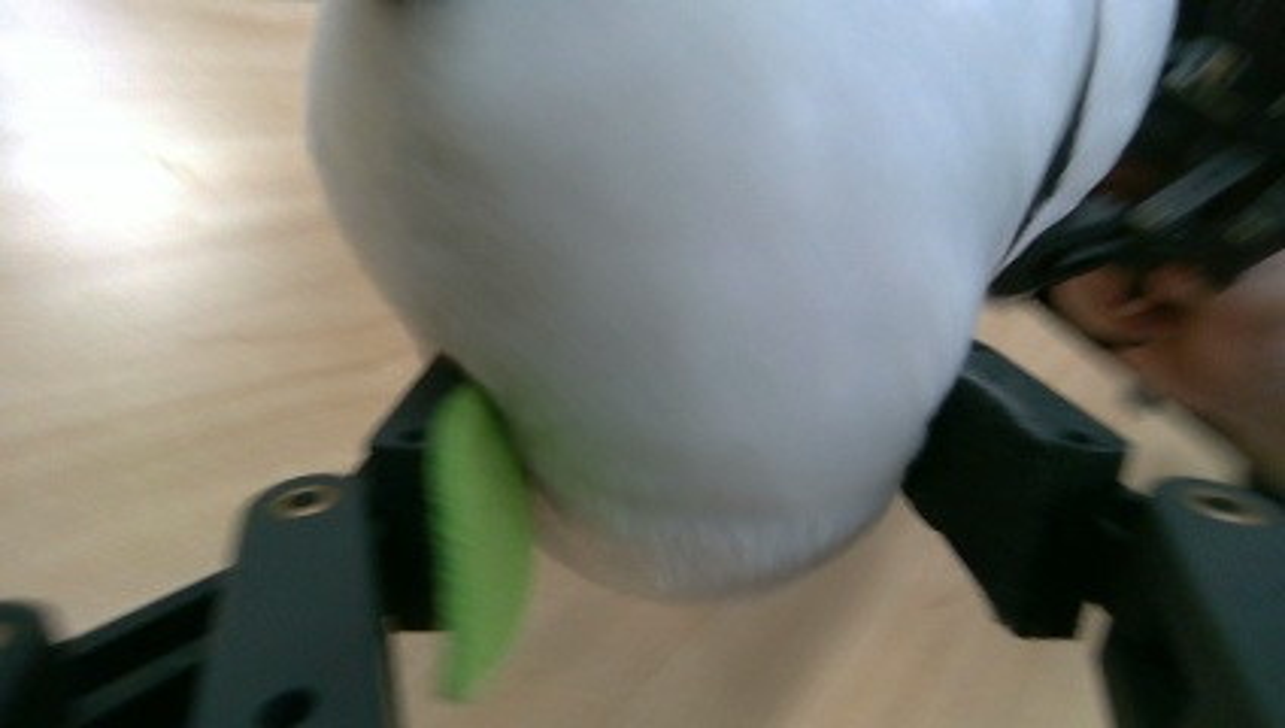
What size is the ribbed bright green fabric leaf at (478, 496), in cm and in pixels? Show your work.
True size ≈ 3.4 cm
Edge pixels: (470, 383), (491, 667)
Size in the image = √((491 − 470)² + (667 − 383)²) = 285 px
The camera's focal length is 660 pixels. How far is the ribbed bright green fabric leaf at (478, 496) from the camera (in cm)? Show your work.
Depth = focal length × true size ÷ size in the image = 660 × 3.4 ÷ 285 = 7.9 cm
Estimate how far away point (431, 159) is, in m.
0.07
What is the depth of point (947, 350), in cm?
8.3
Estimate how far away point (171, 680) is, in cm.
6.1
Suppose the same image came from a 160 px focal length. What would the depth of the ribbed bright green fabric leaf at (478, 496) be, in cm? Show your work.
Depth = focal length × true size ÷ size in the image = 160 × 3.4 ÷ 285 = 1.9 cm
